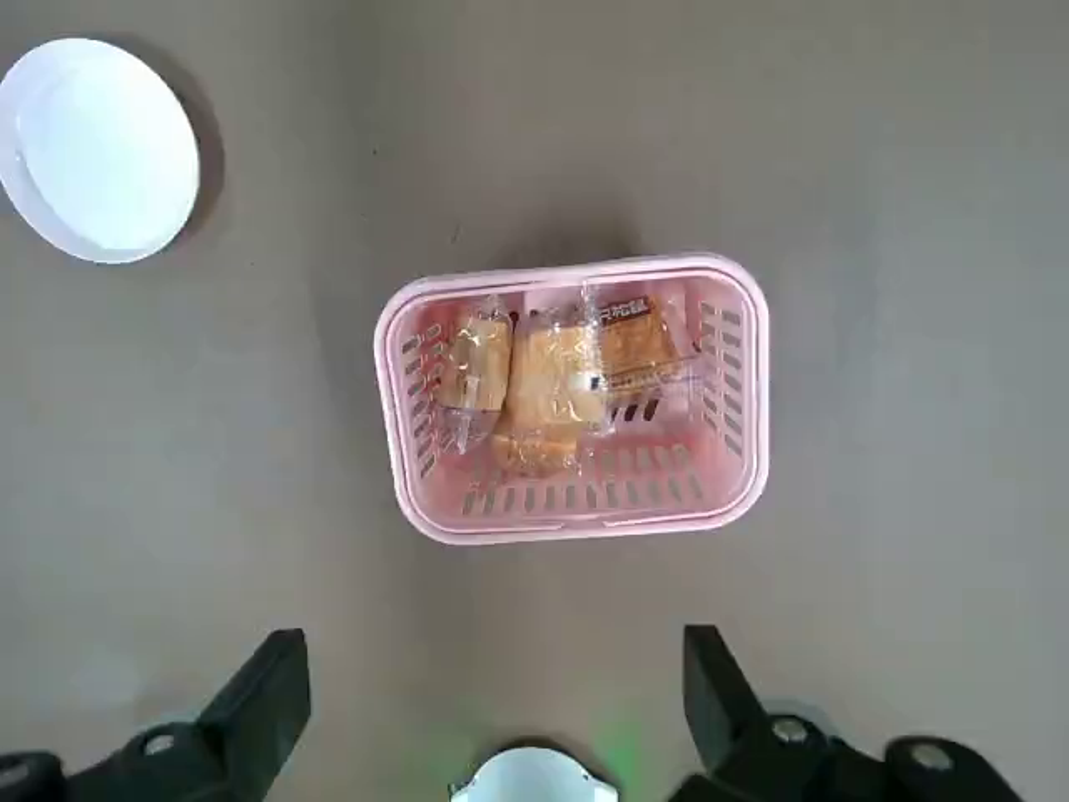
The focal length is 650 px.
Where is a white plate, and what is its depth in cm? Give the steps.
Position in the image: (97, 142)
Edge pixels: (99, 42), (99, 261)
Span in the image = 261 - 42 = 219 px
True span ~ 18.5 cm
Distance = focal length * true span / span in the image = 650 * 18.5 / 219 = 54.9 cm
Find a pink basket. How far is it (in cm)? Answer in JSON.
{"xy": [673, 472], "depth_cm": 53.1}
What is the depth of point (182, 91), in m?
0.56
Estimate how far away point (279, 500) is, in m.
0.66
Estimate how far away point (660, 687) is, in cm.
68.9
